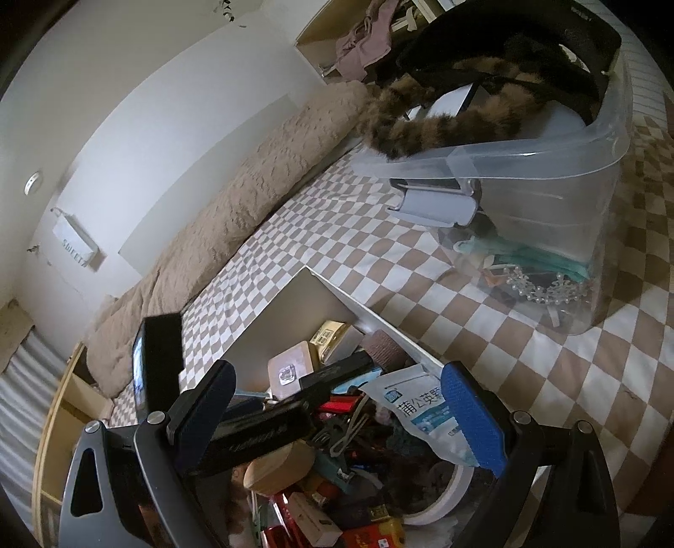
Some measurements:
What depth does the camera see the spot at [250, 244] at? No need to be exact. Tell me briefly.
That's 887 millimeters.
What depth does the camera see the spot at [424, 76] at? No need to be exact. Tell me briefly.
That's 158 millimeters.
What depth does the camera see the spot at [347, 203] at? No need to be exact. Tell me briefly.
That's 625 millimeters.
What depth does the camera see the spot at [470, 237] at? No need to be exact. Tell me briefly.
That's 224 millimeters.
